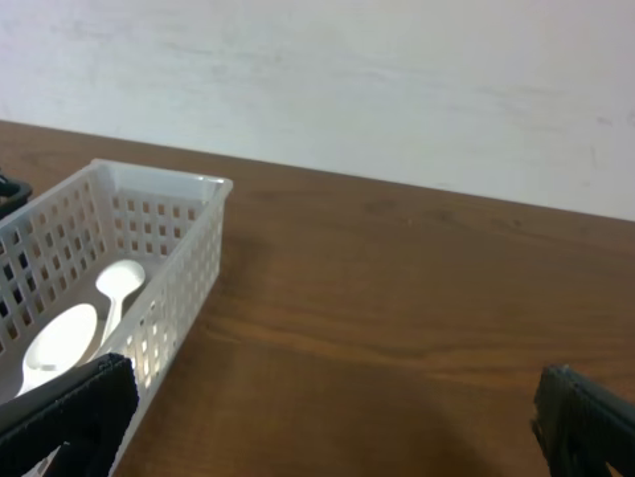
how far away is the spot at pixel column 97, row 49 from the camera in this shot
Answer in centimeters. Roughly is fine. 57 cm
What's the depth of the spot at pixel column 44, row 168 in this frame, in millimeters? 537 mm
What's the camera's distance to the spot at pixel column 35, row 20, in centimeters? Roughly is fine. 56 cm
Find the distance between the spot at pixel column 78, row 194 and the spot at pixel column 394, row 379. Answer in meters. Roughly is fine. 0.29 m
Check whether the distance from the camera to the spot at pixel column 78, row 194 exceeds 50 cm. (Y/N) N
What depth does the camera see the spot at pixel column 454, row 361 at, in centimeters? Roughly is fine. 33 cm
